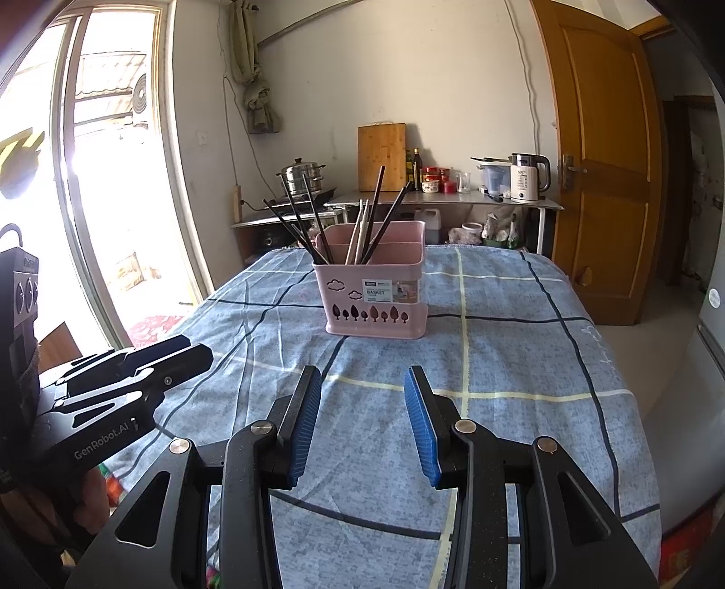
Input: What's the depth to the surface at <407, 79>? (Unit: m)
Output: Maybe 1.28 meters.
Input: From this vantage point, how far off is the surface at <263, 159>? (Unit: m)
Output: Maybe 1.72 meters.
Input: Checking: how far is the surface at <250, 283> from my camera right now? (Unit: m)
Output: It's roughly 0.62 meters from the lens.
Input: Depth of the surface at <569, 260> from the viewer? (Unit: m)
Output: Looks like 1.21 meters.
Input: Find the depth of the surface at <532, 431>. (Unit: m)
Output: Its depth is about 0.21 meters.
